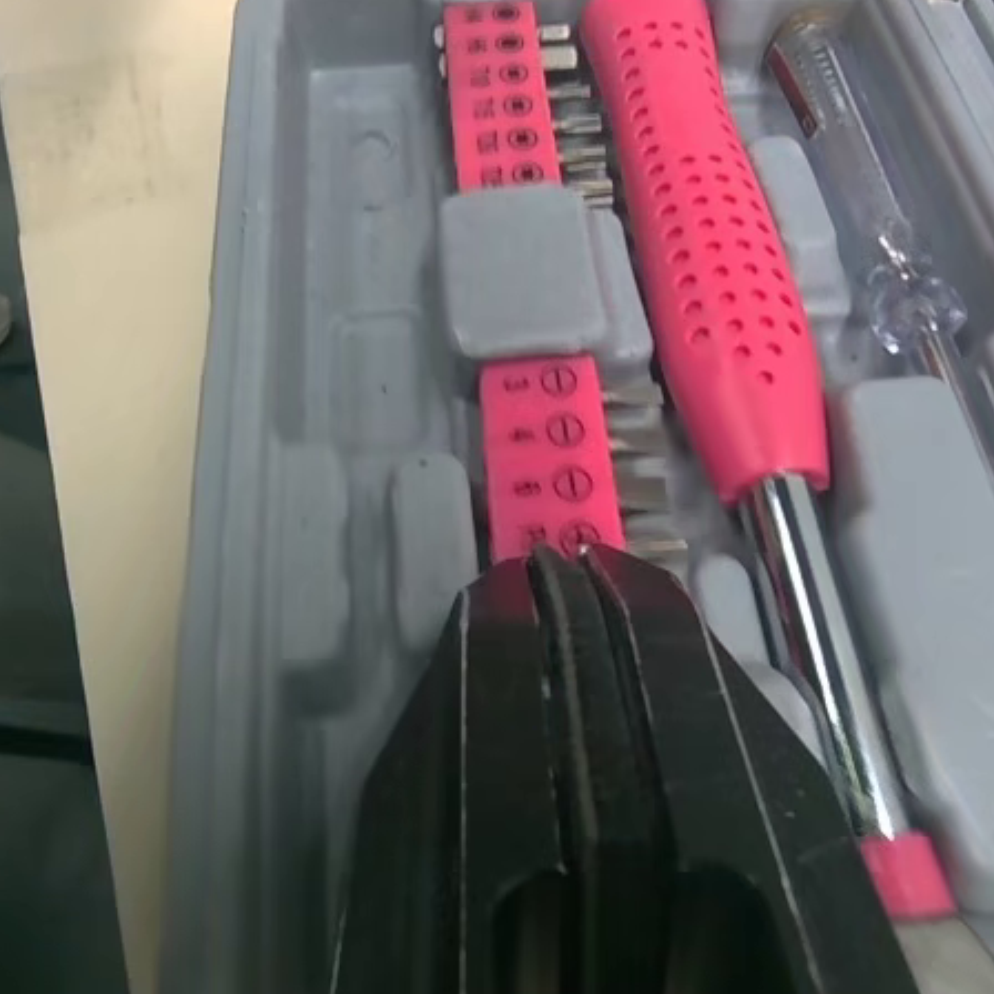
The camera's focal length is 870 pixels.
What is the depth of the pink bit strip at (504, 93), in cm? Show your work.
Real span ≈ 1.6 cm
Edge pixels: (448, 99), (543, 90)
Span in the image = √((543 - 448)² + (99 - 90)²) = 95 px
Depth = focal length × real span / span in the image = 870 × 1.6 / 95 = 14.7 cm
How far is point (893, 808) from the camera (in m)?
0.093
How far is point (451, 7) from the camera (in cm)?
15.4
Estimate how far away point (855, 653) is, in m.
0.103
